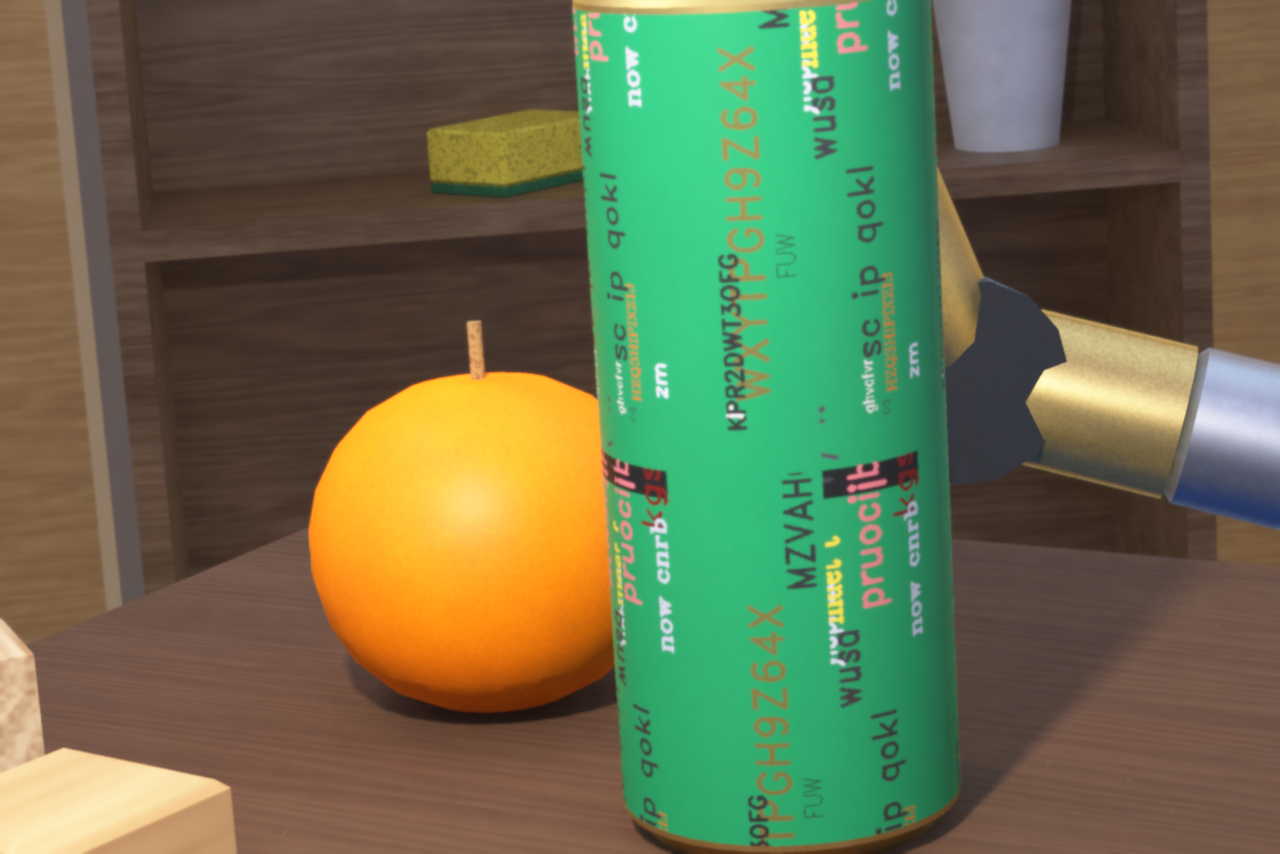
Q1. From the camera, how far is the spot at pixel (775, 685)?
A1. ~0.44 metres.

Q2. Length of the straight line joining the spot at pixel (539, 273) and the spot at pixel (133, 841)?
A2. ~1.40 metres.

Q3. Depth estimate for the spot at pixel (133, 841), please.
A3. ~0.40 metres.

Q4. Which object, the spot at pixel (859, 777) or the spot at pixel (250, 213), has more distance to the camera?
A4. The spot at pixel (250, 213).

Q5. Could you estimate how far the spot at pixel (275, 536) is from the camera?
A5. ~1.81 metres.

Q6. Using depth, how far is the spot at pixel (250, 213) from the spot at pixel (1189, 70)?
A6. ~0.52 metres.

